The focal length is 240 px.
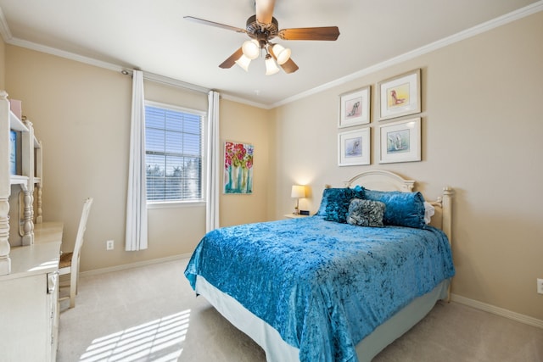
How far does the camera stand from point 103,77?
10.6 feet

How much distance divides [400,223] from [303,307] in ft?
5.52

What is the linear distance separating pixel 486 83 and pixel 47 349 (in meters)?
3.91

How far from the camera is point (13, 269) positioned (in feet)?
4.00

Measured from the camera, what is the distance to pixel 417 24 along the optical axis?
2389 mm

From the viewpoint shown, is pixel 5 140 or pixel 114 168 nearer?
pixel 5 140

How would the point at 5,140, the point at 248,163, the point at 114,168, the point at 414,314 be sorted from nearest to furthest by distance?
the point at 5,140 < the point at 414,314 < the point at 114,168 < the point at 248,163

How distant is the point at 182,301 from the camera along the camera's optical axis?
249cm

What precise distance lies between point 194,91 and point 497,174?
4.06 m

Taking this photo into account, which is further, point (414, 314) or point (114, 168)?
point (114, 168)

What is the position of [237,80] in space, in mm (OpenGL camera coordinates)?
(-526, 1532, -3738)

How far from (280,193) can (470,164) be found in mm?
2909

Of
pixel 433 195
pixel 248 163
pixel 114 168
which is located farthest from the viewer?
pixel 248 163

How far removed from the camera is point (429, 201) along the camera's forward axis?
274 centimetres

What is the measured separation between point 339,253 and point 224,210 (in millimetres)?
3021

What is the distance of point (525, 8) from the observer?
216 cm

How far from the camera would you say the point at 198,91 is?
4047 millimetres

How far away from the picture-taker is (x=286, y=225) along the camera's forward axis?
2525 millimetres

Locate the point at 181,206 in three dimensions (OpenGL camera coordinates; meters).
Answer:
(-1.44, -0.40, -3.88)

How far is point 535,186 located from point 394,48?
194 cm

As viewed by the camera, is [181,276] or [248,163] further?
[248,163]

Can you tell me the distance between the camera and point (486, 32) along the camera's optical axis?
2.40 m

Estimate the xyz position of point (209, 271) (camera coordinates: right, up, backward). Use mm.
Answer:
(-550, -801, -2156)
